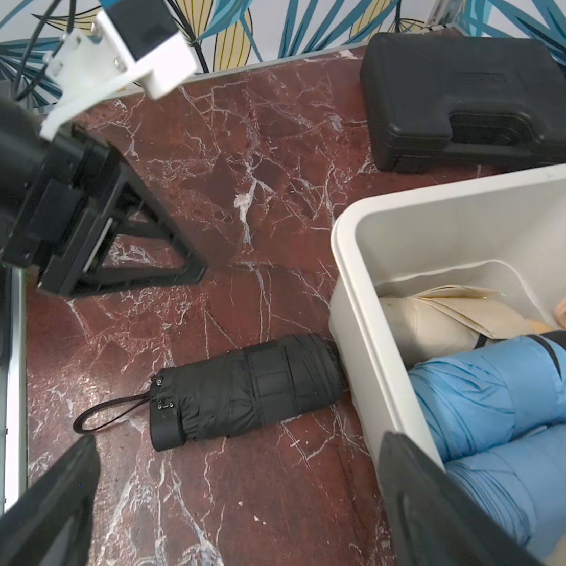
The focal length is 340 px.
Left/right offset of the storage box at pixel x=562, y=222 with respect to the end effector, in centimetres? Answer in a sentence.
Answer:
The left/right gap between the gripper fingers and the storage box at pixel x=562, y=222 measures 24.8 cm right.
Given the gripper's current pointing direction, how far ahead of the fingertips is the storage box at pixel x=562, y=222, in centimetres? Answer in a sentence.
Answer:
Only counting the approach direction, the storage box at pixel x=562, y=222 is forward of the fingertip plane by 19.0 cm.
